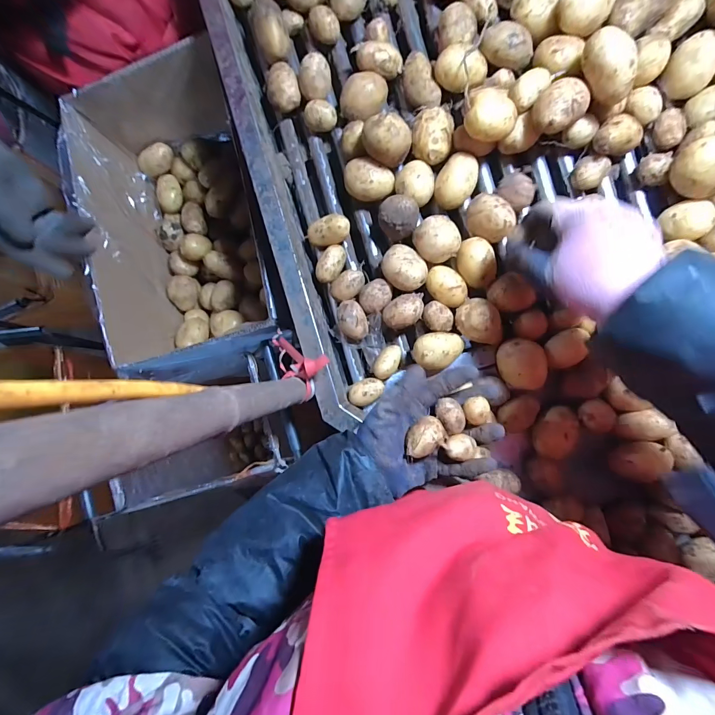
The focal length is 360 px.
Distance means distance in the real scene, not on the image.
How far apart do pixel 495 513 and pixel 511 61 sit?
468 millimetres

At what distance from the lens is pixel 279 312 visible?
0.474m

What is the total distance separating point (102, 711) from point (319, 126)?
0.547m

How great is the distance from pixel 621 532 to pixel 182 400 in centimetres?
48.0

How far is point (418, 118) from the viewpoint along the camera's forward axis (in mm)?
409

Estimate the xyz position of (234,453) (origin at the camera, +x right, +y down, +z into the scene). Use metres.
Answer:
(-0.309, 0.241, 0.899)

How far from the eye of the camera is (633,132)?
0.375 meters

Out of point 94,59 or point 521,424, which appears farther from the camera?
point 94,59

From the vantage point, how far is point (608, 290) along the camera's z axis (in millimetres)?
269

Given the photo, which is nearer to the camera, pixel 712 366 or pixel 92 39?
pixel 712 366

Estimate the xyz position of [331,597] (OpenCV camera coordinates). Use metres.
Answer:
(-0.013, 0.119, 0.177)

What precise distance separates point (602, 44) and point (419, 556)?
47.1 cm

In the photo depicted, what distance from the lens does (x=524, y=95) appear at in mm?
376

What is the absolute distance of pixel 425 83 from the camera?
41.4cm

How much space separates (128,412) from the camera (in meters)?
0.147

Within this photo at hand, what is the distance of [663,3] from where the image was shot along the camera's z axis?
0.361 metres

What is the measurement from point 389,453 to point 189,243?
1.649ft

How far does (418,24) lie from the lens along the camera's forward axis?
44.4cm

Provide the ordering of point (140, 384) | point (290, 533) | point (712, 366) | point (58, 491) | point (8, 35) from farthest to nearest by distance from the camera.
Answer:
point (8, 35) → point (290, 533) → point (712, 366) → point (140, 384) → point (58, 491)

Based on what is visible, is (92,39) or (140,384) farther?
(92,39)

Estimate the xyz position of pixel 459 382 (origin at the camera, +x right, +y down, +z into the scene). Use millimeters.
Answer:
(100, 25, 353)

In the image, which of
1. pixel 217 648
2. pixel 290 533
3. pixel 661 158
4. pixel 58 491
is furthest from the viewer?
pixel 661 158

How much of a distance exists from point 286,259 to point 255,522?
10.92 inches
